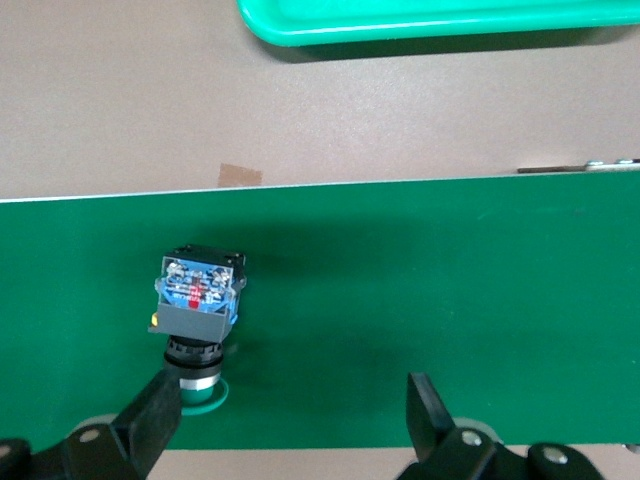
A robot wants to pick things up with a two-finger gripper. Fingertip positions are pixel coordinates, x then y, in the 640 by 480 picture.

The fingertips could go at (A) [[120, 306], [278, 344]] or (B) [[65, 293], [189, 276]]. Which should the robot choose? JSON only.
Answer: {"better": "A", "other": "finger_hits_object"}

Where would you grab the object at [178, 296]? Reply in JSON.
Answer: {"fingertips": [[142, 318], [254, 341]]}

